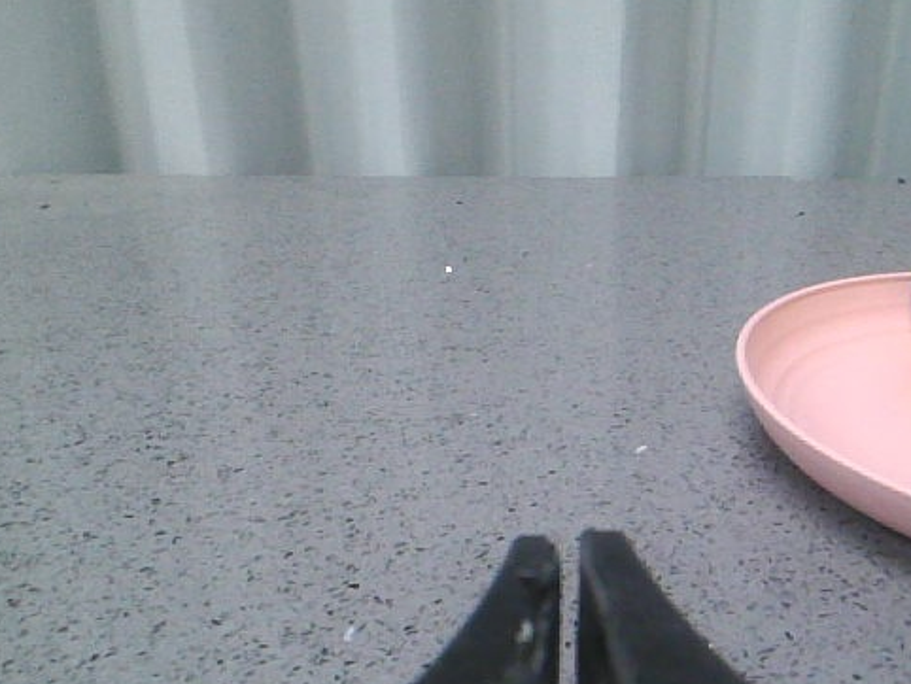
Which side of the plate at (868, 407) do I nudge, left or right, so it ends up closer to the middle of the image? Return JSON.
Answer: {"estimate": "right"}
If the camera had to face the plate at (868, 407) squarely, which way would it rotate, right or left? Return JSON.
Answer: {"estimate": "right"}
